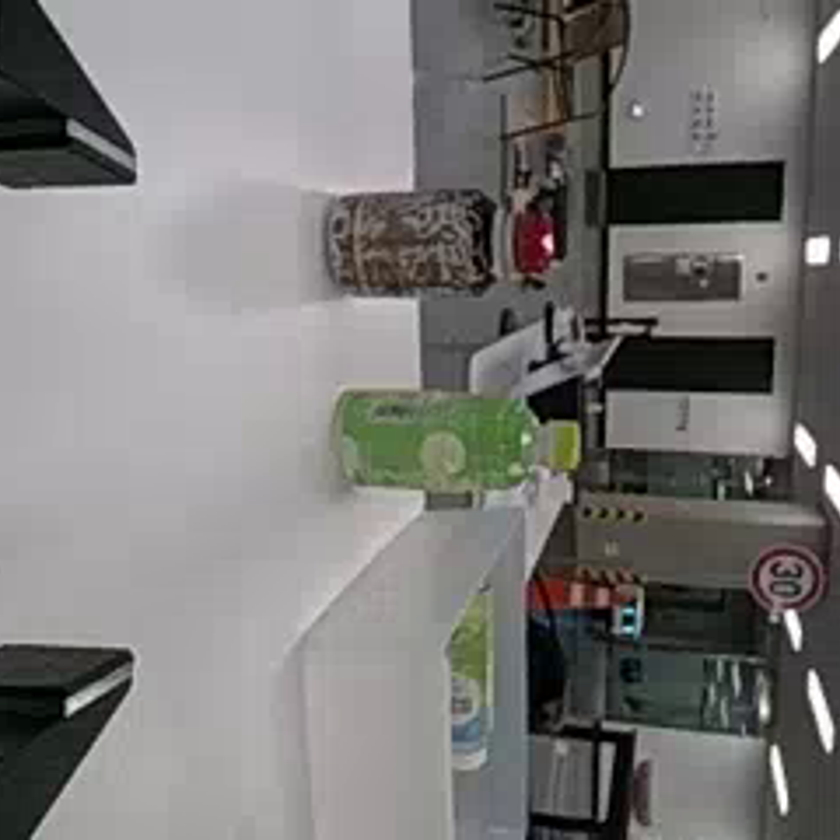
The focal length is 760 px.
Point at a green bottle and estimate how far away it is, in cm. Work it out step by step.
Pixel: (435, 442)
Endpoints: (341, 442), (579, 442)
Span in pixels = 579 - 341 = 238 px
True span ≈ 14.9 cm
Distance = focal length × true span / span in pixels = 760 × 14.9 / 238 = 47.6 cm
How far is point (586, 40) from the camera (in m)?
4.027
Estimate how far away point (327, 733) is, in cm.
43.4
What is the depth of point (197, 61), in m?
0.326
